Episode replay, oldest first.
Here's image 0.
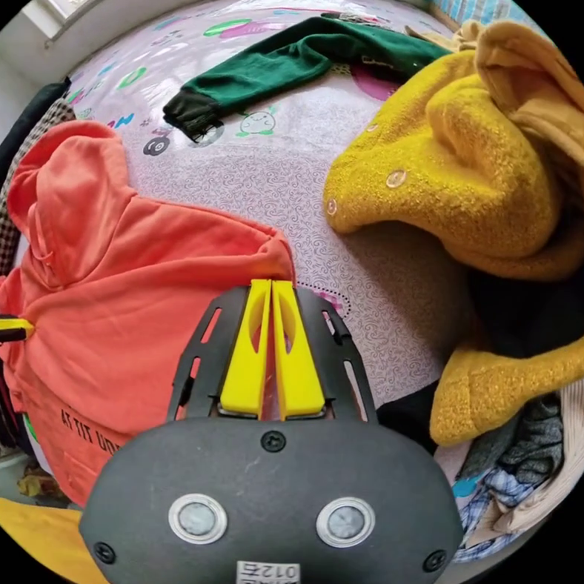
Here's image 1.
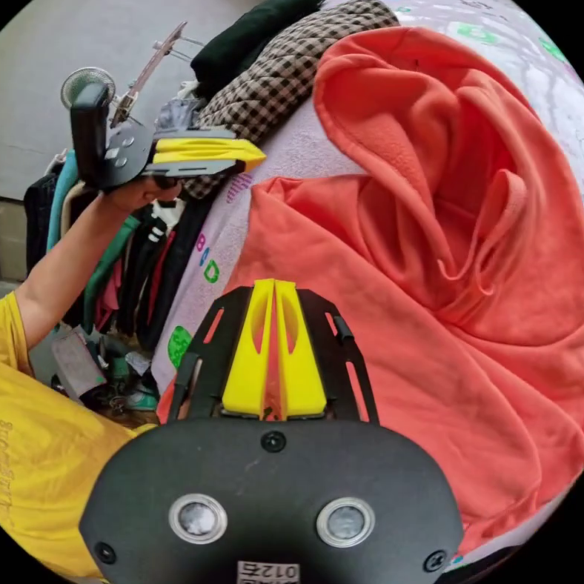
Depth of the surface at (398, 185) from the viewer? 13.5 centimeters
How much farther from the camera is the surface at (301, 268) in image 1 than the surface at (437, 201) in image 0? 12.2 centimeters
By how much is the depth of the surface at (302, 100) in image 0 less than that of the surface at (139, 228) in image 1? 17.2 centimeters
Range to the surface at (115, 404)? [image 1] 174.2 centimeters
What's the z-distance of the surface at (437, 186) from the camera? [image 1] 13.9 centimeters
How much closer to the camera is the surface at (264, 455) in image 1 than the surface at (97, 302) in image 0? 12.1 centimeters
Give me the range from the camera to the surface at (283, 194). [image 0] 18.4 centimeters
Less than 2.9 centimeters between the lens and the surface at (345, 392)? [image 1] no
